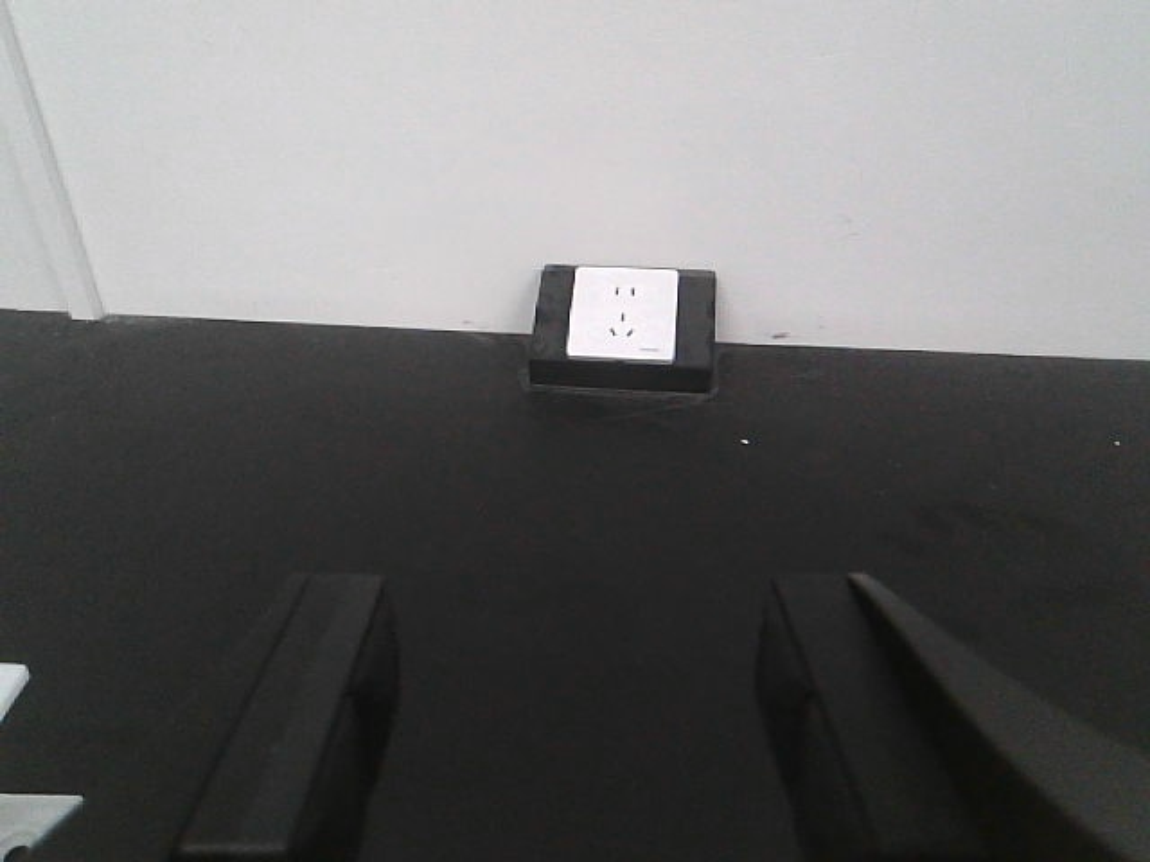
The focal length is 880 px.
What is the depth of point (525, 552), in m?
0.544
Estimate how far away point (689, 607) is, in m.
0.501
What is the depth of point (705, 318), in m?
0.702
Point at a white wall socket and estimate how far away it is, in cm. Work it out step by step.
Position in the image: (624, 309)
Edges: (571, 310), (676, 317)
Size in pixels = sqrt((676 - 571)^2 + (317 - 310)^2) = 105 px
Physical size: about 8.5 cm
Distance = focal length * physical size / size in pixels = 880 * 8.5 / 105 = 71.2 cm
